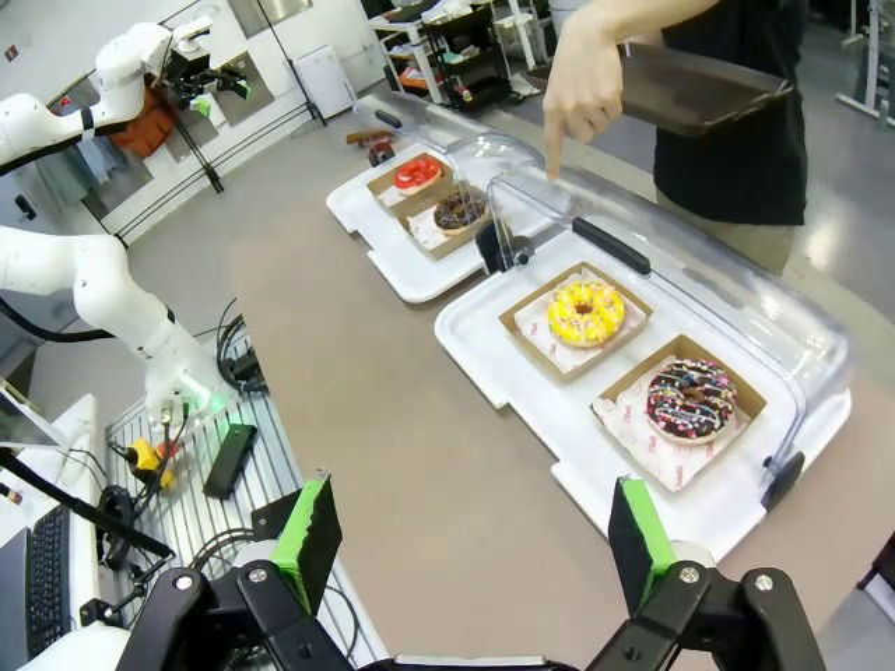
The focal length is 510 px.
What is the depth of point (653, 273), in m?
0.389
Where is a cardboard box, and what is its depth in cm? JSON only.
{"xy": [564, 376], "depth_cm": 56.6}
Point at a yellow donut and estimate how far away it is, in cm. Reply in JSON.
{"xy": [585, 313], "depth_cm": 61.4}
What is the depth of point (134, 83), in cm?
72.6
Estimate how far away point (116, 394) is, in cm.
228.9
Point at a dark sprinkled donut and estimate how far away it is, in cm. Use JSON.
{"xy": [691, 397], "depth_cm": 46.6}
